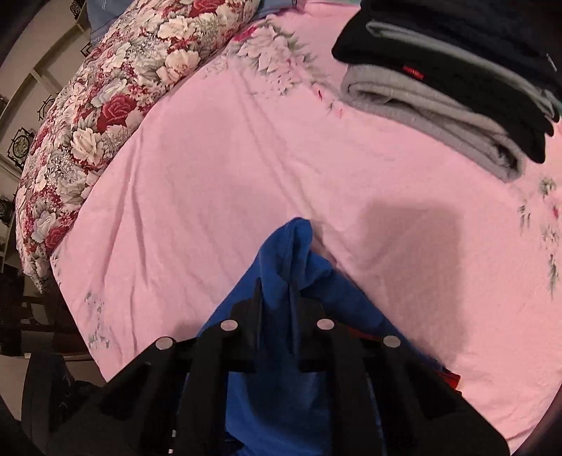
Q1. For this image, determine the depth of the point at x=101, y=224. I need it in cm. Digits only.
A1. 25.2

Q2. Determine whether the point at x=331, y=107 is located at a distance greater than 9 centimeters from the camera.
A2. yes

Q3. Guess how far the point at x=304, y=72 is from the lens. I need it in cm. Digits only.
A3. 23.7

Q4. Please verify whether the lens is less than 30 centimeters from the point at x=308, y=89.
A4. yes

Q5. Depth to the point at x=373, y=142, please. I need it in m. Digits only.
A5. 0.192

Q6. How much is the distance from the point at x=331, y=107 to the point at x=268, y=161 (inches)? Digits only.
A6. 3.9

